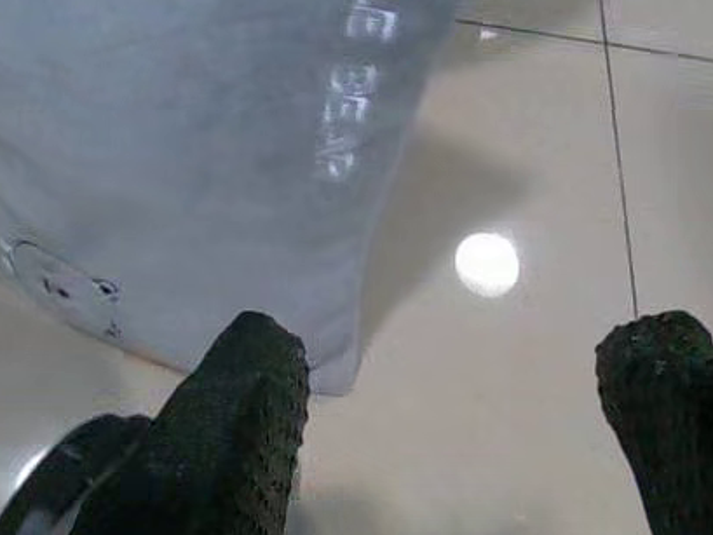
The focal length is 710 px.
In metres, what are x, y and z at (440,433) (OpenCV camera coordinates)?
(0.066, 0.131, 0.549)

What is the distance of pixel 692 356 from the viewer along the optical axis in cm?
8.1

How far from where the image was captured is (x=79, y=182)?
0.374m

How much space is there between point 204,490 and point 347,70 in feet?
0.921

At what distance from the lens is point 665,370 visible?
82 millimetres

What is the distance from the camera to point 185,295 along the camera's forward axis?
421 millimetres

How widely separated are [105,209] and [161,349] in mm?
113

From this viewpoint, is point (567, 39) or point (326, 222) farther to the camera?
point (567, 39)

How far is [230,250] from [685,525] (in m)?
0.336

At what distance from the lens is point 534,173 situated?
2.179 ft

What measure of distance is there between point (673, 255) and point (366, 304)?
31.2cm

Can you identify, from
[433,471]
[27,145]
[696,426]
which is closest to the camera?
[696,426]

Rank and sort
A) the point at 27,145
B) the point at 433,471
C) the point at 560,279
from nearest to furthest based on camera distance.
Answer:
1. the point at 27,145
2. the point at 433,471
3. the point at 560,279

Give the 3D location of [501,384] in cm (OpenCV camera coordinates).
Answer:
(12.0, 9.7, 57.7)

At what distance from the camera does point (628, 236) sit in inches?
25.96

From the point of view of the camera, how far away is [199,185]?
0.361 metres

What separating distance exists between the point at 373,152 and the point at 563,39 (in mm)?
455

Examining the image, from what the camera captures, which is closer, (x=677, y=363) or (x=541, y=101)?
(x=677, y=363)

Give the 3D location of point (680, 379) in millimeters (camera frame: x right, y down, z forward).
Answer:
(37, 13, 78)

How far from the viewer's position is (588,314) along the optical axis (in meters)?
0.618

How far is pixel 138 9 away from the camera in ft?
1.003

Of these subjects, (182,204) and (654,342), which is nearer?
(654,342)

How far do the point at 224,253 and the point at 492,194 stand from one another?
32.3cm
